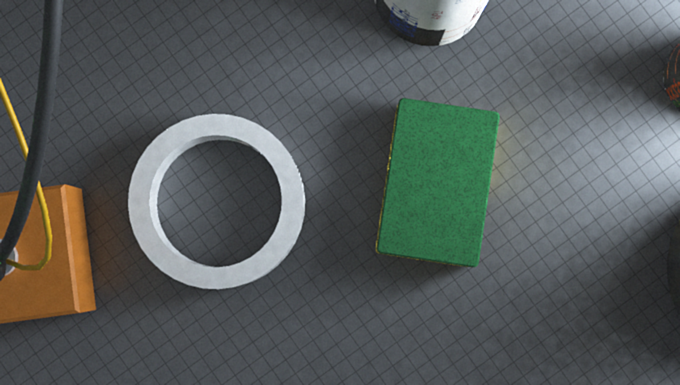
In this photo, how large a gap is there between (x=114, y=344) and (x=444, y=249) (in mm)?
203

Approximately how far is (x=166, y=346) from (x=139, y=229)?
0.241 feet

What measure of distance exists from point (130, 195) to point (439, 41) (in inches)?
7.84

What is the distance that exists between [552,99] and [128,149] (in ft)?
0.836

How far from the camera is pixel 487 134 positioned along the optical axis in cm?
61.9

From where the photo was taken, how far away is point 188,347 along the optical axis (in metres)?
0.644

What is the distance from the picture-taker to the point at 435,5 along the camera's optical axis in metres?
0.546

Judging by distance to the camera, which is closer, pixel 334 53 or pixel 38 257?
pixel 38 257

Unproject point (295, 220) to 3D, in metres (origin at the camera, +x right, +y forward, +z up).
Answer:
(-0.025, 0.624, -0.016)

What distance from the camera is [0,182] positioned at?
0.651 m

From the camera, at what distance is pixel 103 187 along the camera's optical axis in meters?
0.650

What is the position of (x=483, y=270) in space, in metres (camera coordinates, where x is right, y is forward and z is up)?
(0.085, 0.645, -0.046)

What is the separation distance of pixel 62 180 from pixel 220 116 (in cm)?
10.6

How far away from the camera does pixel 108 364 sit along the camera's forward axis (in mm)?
644

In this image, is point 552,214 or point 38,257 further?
point 552,214

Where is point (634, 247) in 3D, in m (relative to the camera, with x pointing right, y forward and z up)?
(0.174, 0.646, -0.032)

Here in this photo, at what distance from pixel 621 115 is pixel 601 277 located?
0.097 metres

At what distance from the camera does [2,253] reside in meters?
0.584

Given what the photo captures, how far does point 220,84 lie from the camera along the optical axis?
0.654 meters

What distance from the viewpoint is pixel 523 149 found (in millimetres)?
650
